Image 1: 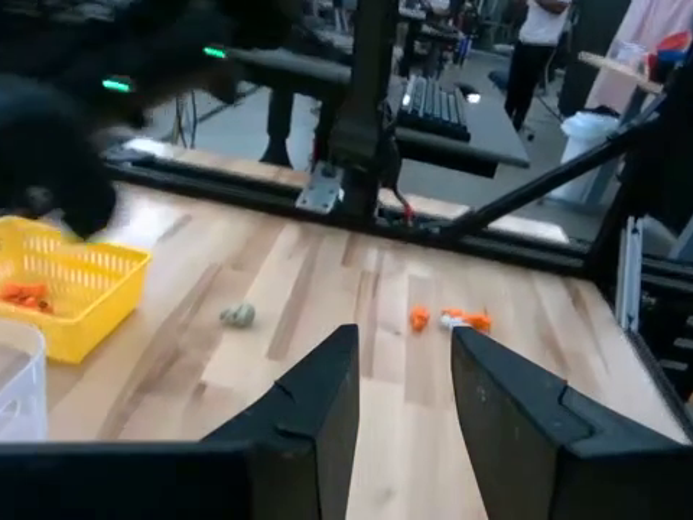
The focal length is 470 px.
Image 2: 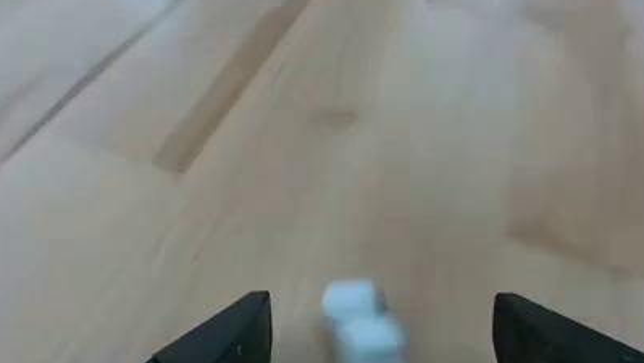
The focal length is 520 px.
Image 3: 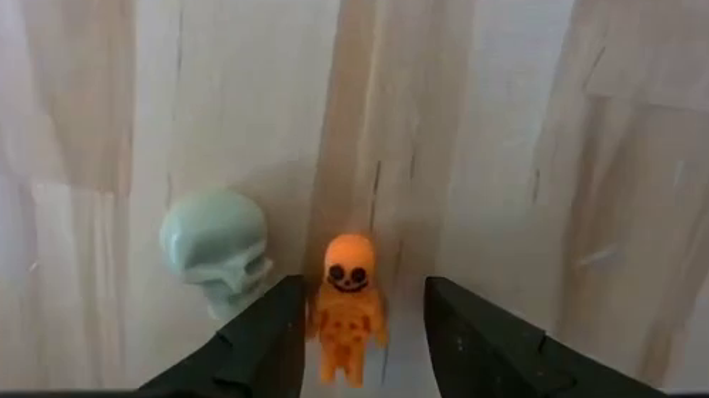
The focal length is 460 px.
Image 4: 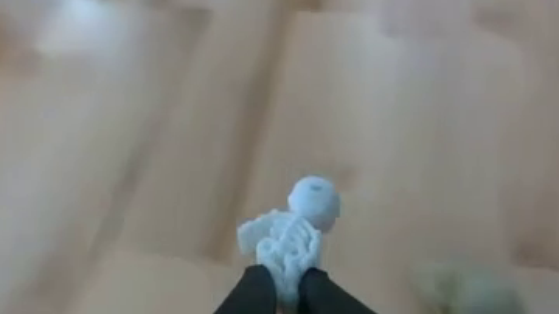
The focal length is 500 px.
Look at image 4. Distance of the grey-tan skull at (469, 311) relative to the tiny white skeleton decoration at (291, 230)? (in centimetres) 5.6 cm
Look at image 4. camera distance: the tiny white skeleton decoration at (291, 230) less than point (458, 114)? yes
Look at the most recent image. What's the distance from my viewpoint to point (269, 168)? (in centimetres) 19.0 cm
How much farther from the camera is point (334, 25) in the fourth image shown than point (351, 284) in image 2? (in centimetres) 14.3 cm
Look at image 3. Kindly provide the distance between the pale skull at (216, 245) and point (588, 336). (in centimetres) 8.8 cm
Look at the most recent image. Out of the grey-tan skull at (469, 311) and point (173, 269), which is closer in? the grey-tan skull at (469, 311)
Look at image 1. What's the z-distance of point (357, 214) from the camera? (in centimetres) 66.9 cm
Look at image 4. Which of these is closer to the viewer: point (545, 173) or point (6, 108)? point (545, 173)
